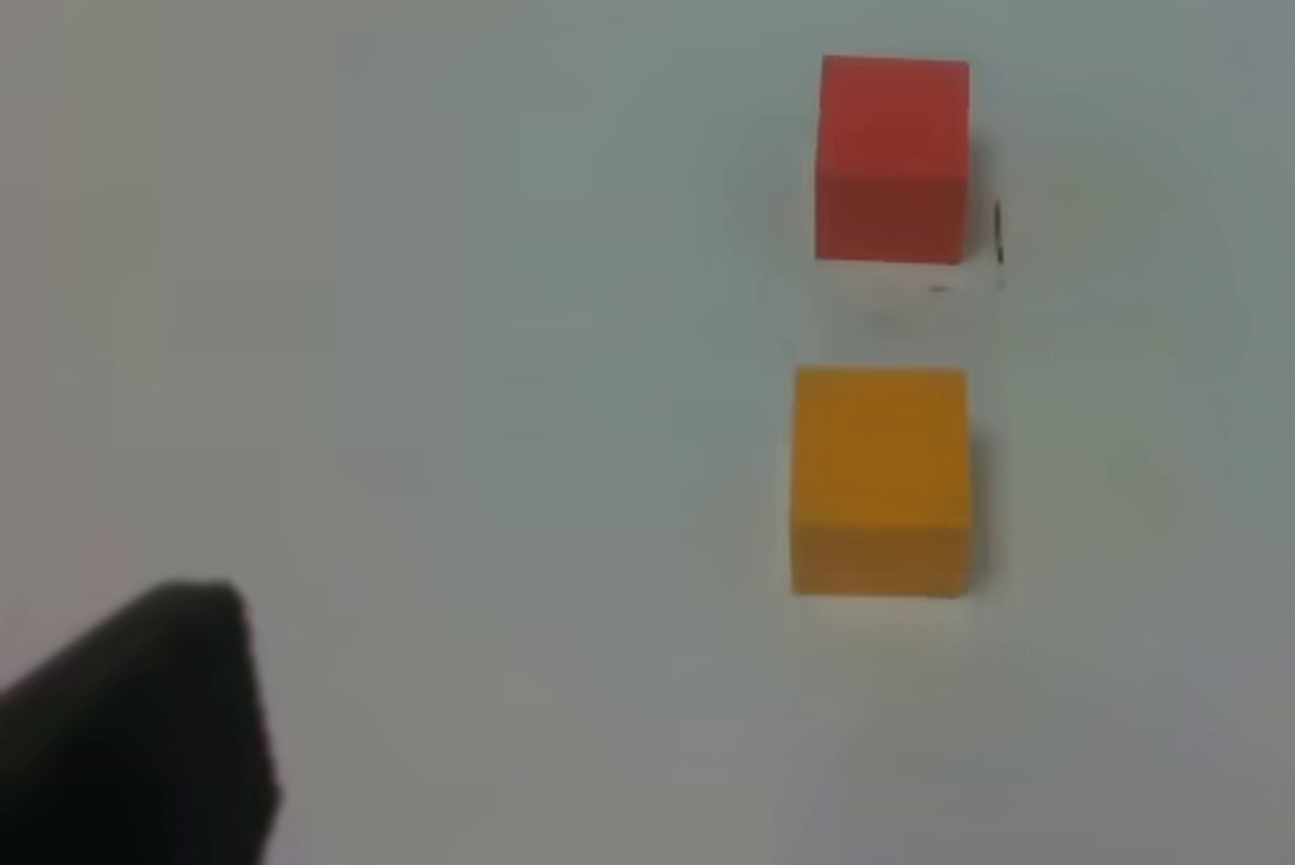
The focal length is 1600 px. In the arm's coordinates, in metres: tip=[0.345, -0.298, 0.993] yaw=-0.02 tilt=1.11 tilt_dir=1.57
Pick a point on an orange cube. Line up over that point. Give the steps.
Orange cube: at (878, 503)
Going straight down, the gripper lands: below the picture
Error right in the picture ≈ 0.005 m
Error up in the picture ≈ 0.130 m
Picture right, in the arm's axes = (cos(yaw), sin(yaw)) = (cos(-0.02), sin(-0.02)) = (1.000, -0.020)
Picture up, in the arm's axes = (-sin(yaw), cos(yaw)) = (0.020, 1.000)
Move = error right × picture right + error up × picture up = 0.005 × (1.000, -0.020) + 0.130 × (0.020, 1.000) = (0.008, 0.130) m
Goal = tip + move = (0.345, -0.298) + (0.008, 0.130) = (0.353, -0.168) m
Distance to move = √(0.008² + 0.130²) = 0.130 m
Already lined up (within 0.02 m)? 0.130 ≥ 0.02, so no
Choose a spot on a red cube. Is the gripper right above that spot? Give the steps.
Red cube: at (889, 114)
Going straight down, the gripper lands: below the picture
Error right in the picture ≈ 0.012 m
Error up in the picture ≈ 0.243 m
Picture right, in the arm's axes = (cos(yaw), sin(yaw)) = (cos(-0.02), sin(-0.02)) = (1.000, -0.020)
Picture up, in the arm's axes = (-sin(yaw), cos(yaw)) = (0.020, 1.000)
Move = error right × picture right + error up × picture up = 0.012 × (1.000, -0.020) + 0.243 × (0.020, 1.000) = (0.017, 0.243) m
Goal = tip + move = (0.345, -0.298) + (0.017, 0.243) = (0.362, -0.055) m
Distance to move = √(0.017² + 0.243²) = 0.244 m
Lined up (within 0.02 m)? 0.244 ≥ 0.02, so no
